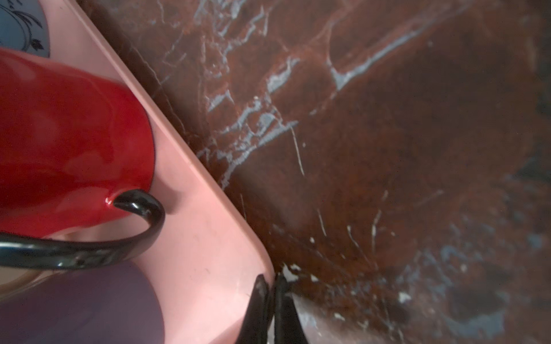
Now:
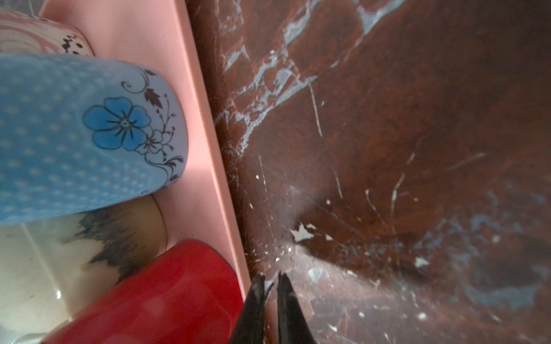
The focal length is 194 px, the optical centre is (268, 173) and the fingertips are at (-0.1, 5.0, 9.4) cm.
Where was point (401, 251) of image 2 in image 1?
[385, 287]
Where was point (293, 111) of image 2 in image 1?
[276, 151]
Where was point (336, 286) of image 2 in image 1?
[323, 334]
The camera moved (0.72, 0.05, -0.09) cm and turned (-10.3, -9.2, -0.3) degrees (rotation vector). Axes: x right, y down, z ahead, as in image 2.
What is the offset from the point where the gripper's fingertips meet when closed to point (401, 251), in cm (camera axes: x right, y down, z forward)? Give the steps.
Same point in image 1: (385, 287)
Lens distortion: small, but non-square pixels can throw off triangulation
Depth ≈ 8.2 cm
Right of the camera ≈ 5.6 cm
Down from the camera ≈ 3.1 cm
From the fingertips = (right, down, depth) - fingertips = (5.6, 3.1, 8.2) - (-0.1, 5.0, 9.4) = (5.7, -1.9, -1.2) cm
Is that point where the fingertips would close? no
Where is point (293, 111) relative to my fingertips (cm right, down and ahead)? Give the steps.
Same point in image 1: (276, 151)
Lens distortion: small
Without the rotation = (276, 151) rotated by (10.3, 9.2, 0.3) degrees = (309, 114)
Shift in x = 309 - 293 = 16 px
Pixels from centre = 309 - 268 = 41 px
Depth = (focal length * move right - pixels from centre * move ahead) / shift = (194 * 0.72 - 41 * (-0.09)) / 16 = (139.68 - (-3.69)) / 16 = 143.37 / 16 = 9.0 cm
Right of the camera ≈ 1.2 cm
Down from the camera ≈ -2.7 cm
From the fingertips = (right, down, depth) - fingertips = (1.2, -2.7, 9.0) - (-0.1, 5.0, 9.4) = (1.3, -7.7, -0.4) cm
Is that point where the fingertips would close? no
